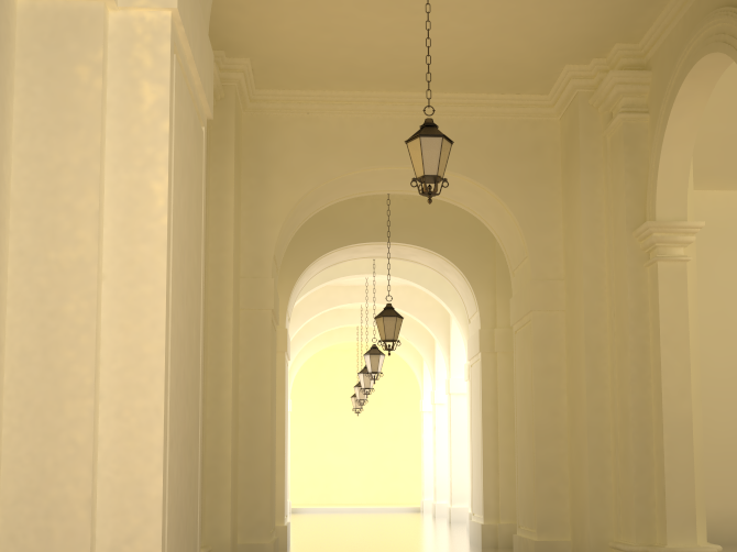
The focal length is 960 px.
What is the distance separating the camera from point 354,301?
27.0 meters

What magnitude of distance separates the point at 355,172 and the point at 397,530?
37.4 ft

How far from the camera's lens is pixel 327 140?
13705 millimetres

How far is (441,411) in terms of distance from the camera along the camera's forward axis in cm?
3029

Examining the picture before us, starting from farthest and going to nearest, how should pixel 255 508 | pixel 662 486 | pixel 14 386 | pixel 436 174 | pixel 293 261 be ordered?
pixel 293 261 > pixel 255 508 > pixel 662 486 > pixel 436 174 > pixel 14 386

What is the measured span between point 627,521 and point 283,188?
6.37 metres

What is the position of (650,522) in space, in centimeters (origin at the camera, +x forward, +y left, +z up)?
(1107, -333, -290)

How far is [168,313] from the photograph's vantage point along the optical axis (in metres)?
4.65

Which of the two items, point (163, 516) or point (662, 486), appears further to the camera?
point (662, 486)

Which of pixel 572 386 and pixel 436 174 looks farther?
pixel 572 386

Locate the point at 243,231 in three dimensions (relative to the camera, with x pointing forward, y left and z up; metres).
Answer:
(13.39, 1.71, 0.60)

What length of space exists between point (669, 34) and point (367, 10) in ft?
11.4

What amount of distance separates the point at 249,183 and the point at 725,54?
6.42 metres

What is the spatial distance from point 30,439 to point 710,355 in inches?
620

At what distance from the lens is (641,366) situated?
1144 cm

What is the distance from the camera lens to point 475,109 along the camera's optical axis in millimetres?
13774

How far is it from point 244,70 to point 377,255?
7051mm

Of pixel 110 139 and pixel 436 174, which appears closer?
pixel 110 139

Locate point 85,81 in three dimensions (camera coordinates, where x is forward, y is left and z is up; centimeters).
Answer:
(468, 133, 90)

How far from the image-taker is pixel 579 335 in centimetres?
1254

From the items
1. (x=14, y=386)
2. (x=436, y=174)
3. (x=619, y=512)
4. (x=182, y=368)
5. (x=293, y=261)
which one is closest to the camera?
(x=14, y=386)

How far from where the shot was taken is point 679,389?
11054 mm

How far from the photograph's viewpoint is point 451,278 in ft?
62.3
